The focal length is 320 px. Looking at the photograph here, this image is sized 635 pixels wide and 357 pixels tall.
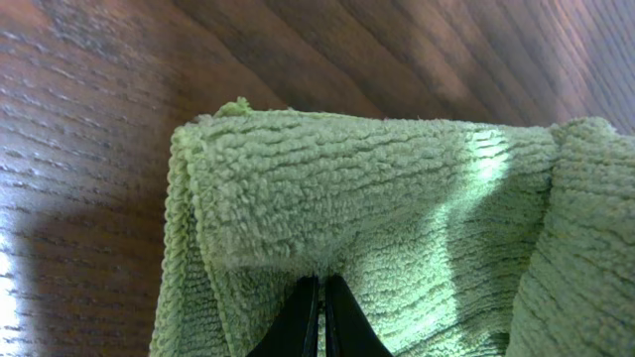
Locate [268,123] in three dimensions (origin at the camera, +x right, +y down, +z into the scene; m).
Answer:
(-0.012, -0.013, 0.075)

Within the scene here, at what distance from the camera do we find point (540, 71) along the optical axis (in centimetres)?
14.1

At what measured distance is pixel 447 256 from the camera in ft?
0.351

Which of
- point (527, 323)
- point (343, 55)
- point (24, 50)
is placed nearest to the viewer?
point (24, 50)

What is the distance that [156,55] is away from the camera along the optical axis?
0.071 metres

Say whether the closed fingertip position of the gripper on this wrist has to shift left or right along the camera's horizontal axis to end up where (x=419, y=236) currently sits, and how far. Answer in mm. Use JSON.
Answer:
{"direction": "right", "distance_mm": 31}

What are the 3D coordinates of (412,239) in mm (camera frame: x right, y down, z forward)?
(28, 18, 98)

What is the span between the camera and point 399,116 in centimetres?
10.7

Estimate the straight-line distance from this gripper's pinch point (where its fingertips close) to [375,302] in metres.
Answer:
0.021

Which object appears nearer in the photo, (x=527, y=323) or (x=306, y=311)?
(x=306, y=311)

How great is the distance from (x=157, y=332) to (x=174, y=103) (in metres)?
0.057

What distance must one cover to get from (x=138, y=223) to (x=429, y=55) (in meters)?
0.101

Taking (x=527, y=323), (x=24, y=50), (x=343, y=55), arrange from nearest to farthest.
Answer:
(x=24, y=50) < (x=343, y=55) < (x=527, y=323)

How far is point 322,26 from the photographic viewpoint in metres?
0.088

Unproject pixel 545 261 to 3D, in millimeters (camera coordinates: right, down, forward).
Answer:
(77, 28, 109)

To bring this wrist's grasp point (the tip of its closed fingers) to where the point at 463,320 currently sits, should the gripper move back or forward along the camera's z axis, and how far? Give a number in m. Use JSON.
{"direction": "forward", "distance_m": 0.025}

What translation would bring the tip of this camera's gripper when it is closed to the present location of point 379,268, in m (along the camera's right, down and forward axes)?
(0.019, -0.006, 0.003)

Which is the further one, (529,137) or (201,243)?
(529,137)

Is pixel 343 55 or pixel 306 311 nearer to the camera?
pixel 306 311

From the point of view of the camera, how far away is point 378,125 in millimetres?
85

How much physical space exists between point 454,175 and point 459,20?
61 millimetres

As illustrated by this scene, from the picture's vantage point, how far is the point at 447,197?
0.305 ft

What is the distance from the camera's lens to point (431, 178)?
8.7 centimetres

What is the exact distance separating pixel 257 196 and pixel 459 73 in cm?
9.0

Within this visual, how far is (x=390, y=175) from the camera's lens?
82 millimetres

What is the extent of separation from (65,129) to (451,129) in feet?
0.303

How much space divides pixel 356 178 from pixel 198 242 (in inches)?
1.56
